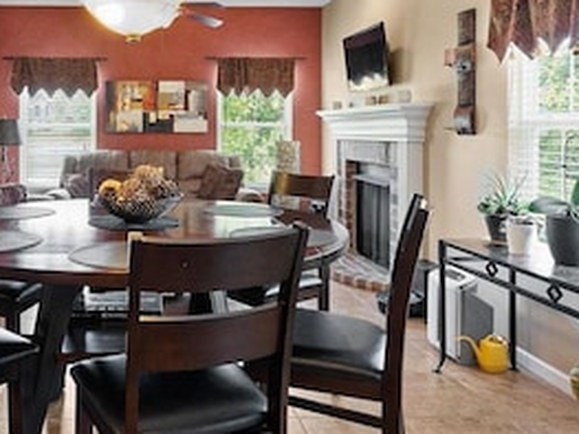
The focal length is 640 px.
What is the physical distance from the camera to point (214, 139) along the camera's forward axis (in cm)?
707

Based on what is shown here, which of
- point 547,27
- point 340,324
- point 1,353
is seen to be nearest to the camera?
point 1,353

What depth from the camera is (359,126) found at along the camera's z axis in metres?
5.60

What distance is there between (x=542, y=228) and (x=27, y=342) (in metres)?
2.55

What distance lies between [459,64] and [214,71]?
345cm

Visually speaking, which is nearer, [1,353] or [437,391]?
[1,353]

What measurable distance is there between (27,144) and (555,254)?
18.2 feet

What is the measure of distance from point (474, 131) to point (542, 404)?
157cm

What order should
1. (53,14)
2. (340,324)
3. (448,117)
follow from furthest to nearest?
1. (53,14)
2. (448,117)
3. (340,324)

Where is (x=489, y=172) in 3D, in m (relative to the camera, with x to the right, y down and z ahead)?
(1.10, -0.28, 3.96)

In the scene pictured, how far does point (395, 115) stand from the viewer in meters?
4.81

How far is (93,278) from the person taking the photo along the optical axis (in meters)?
1.57

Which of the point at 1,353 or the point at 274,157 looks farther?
the point at 274,157

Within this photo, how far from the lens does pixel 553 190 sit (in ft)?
11.5

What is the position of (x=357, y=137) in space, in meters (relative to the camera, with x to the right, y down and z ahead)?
(0.56, -0.72, 5.78)

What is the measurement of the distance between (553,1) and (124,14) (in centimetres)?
199

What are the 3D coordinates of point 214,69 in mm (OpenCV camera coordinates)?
(-846, -1655, 6960)

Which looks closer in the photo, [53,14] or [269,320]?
[269,320]

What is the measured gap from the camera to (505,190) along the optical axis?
361cm

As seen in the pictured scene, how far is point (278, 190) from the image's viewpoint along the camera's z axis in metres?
3.27

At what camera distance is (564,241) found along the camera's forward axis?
283 cm

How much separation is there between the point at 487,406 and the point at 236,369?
1.70 m

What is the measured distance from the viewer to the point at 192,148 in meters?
7.03
